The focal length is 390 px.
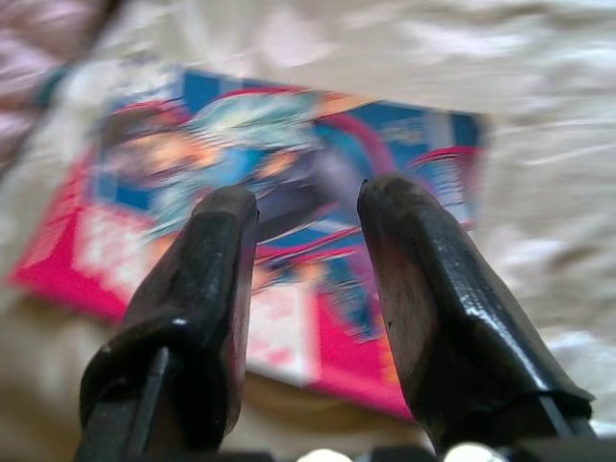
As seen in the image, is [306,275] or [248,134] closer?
[306,275]

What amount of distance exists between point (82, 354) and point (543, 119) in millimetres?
280

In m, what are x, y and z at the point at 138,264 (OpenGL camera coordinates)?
(-0.085, -0.019, -0.195)

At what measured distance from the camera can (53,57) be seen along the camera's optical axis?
0.819 feet

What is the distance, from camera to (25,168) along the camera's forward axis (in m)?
0.236

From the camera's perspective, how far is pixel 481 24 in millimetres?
252

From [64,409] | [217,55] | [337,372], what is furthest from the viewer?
[217,55]

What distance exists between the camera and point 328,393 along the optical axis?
0.171 metres

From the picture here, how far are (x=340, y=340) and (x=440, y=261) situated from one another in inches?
4.77

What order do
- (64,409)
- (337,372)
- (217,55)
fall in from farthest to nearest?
(217,55) → (64,409) → (337,372)

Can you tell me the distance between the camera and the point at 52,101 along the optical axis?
0.250 metres

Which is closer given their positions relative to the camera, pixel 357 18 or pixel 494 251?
pixel 494 251

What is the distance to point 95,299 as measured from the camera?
0.194 meters

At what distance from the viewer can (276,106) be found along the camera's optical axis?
22.7cm

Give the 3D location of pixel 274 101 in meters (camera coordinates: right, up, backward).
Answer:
(-0.019, 0.073, -0.229)

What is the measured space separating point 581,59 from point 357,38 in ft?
0.452

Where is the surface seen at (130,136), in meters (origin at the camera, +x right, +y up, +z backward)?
(-0.103, 0.053, -0.226)

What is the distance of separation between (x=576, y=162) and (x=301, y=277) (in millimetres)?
162

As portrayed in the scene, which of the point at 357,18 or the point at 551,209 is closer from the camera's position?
the point at 551,209

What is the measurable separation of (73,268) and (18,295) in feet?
0.118

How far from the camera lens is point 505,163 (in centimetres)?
21.1

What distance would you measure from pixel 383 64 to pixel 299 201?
0.113m

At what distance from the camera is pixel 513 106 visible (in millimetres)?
225
